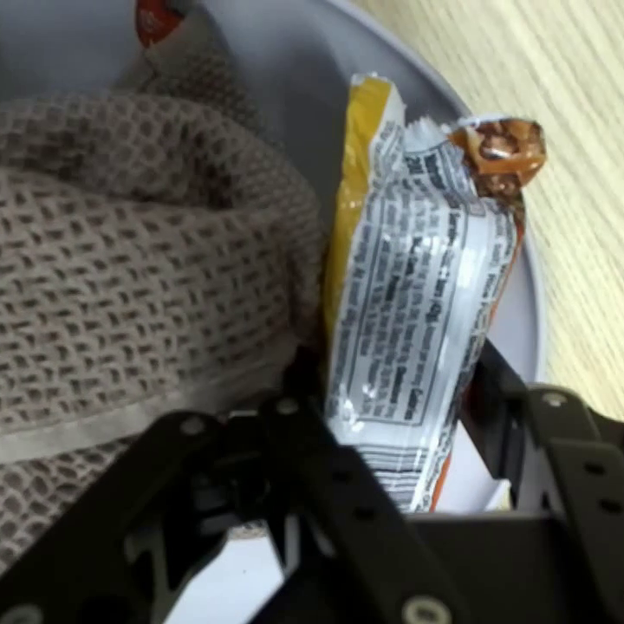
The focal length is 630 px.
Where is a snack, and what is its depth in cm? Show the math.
Location: (430, 204)
Edge pixels: (325, 274), (489, 322)
Size in pixels = sqrt((489 - 325)**2 + (322 - 274)**2) = 171 px
Real size ~ 3.6 cm
Depth = focal length * real size / size in pixels = 630 * 3.6 / 171 = 13.3 cm
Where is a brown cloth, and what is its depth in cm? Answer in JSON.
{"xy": [14, 274], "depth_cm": 13.1}
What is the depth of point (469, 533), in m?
0.09
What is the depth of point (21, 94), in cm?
17.4
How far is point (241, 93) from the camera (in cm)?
17.1
